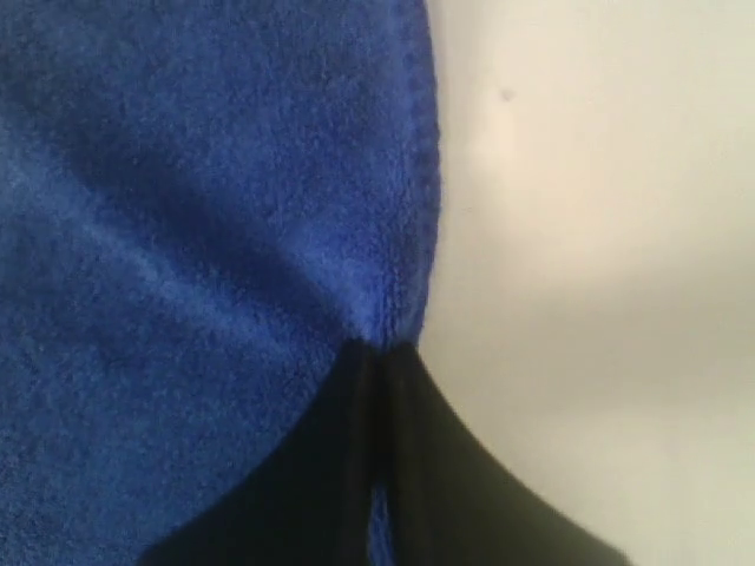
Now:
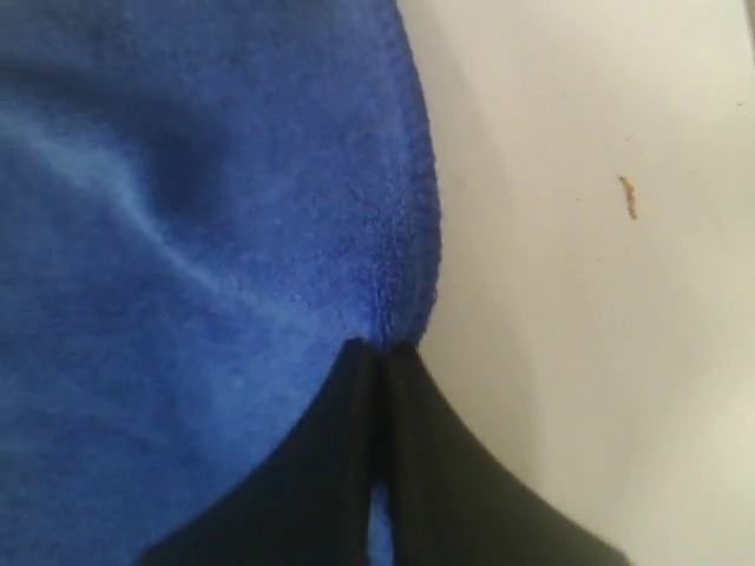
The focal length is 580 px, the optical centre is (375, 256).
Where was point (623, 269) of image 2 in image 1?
out of view
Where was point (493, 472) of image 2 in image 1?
on the gripper
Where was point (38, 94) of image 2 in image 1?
out of view
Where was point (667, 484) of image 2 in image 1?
out of view
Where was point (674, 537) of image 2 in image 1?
out of view
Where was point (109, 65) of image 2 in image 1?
out of view
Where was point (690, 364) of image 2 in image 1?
out of view
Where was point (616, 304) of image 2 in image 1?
out of view
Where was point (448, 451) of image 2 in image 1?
on the gripper
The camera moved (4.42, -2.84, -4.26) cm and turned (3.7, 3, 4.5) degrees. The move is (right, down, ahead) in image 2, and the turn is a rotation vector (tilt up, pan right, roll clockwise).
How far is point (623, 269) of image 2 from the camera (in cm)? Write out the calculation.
Same point in image 1: out of view, so can't triangulate
Depth by eye ≈ 19.5 cm
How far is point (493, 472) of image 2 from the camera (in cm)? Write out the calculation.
Same point in image 1: it moves with the camera, so can't triangulate
Depth by eye ≈ 7.8 cm
